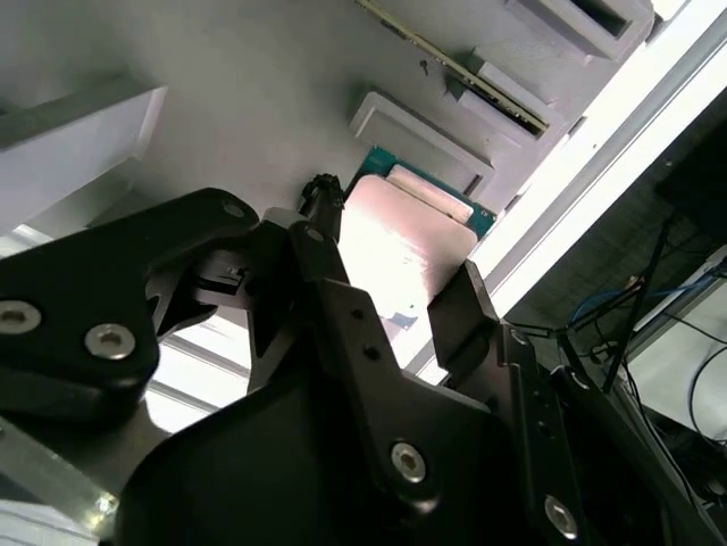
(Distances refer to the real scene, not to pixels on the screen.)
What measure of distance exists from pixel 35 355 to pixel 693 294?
4.415 ft

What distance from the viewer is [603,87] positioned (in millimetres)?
166

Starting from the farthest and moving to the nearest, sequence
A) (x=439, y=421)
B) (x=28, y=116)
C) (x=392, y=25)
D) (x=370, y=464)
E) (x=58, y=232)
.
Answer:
(x=58, y=232) > (x=392, y=25) > (x=28, y=116) > (x=439, y=421) > (x=370, y=464)

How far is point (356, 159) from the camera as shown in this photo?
184mm

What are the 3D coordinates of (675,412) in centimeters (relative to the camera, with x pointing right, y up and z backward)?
(88.9, -40.5, -126.1)

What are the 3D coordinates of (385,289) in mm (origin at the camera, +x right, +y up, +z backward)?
(8, -7, -152)

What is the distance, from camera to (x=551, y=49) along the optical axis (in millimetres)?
160

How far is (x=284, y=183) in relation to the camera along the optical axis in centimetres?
19.1

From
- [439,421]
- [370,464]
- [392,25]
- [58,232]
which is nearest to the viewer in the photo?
[370,464]

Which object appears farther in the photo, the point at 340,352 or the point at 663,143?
the point at 663,143

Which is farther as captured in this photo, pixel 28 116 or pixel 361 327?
pixel 28 116

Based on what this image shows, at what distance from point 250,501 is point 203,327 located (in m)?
0.198

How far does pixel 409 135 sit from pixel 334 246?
0.073 metres

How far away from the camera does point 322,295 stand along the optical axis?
0.090m

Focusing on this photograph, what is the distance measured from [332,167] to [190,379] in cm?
15.8

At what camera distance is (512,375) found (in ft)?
0.329

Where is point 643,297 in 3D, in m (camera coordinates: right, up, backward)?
(0.640, -0.064, -1.013)

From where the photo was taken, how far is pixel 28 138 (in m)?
0.110

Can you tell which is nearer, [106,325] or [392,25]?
[106,325]

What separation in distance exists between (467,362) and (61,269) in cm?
10.1

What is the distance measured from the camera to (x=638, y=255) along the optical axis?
1.151 metres

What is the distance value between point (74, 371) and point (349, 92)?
142 millimetres

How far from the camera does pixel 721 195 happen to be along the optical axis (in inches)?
37.35
